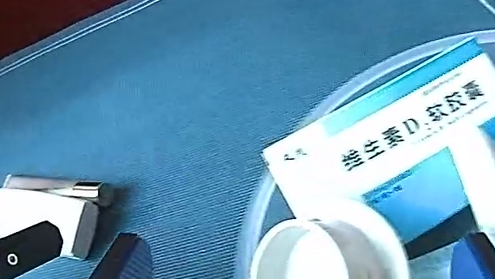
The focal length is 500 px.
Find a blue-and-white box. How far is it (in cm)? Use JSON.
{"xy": [379, 150], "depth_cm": 20.7}
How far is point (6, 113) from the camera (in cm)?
46.7
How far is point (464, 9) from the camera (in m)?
0.360
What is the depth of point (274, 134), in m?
0.317
